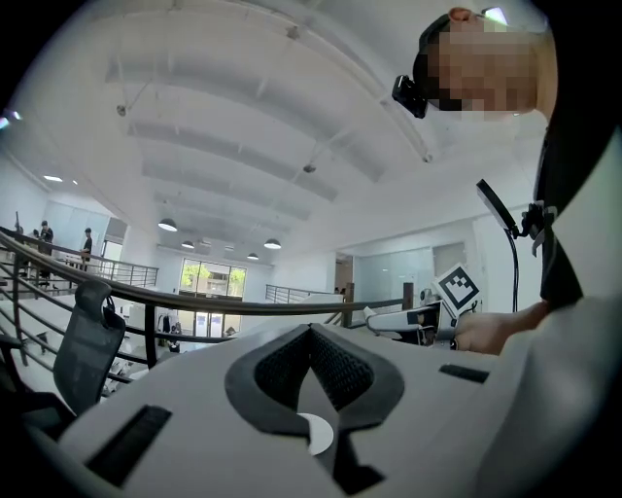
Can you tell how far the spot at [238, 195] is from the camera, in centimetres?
Approximately 429.8 cm.
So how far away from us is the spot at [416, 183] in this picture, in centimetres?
Approximately 248.6 cm.
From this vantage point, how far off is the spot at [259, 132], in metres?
Approximately 2.408 m.
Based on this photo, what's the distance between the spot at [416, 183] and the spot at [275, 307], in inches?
Approximately 132.3 in.
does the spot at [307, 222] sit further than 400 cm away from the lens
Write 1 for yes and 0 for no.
1
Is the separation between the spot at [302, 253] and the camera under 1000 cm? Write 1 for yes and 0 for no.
1
